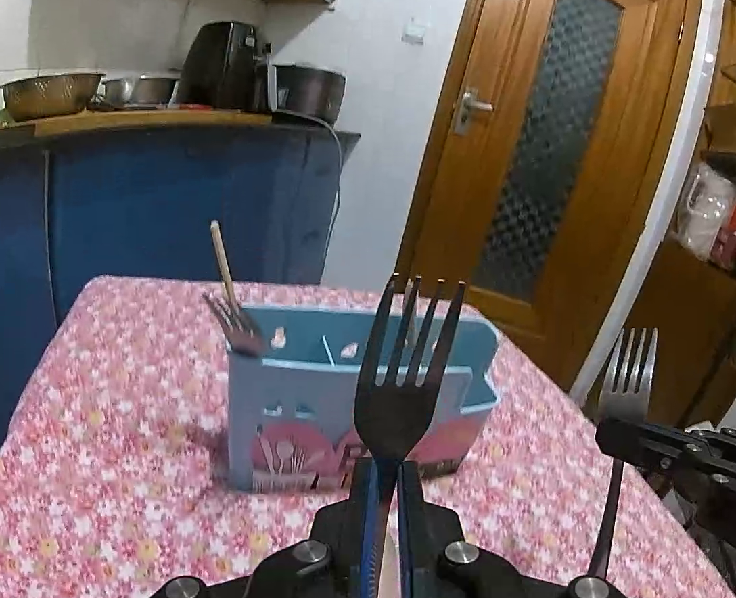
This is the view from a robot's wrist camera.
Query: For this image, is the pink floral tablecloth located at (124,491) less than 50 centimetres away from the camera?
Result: yes
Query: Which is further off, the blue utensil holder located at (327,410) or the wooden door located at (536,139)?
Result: wooden door
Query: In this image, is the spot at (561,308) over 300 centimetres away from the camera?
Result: no
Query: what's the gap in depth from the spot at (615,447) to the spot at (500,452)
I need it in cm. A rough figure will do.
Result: 19
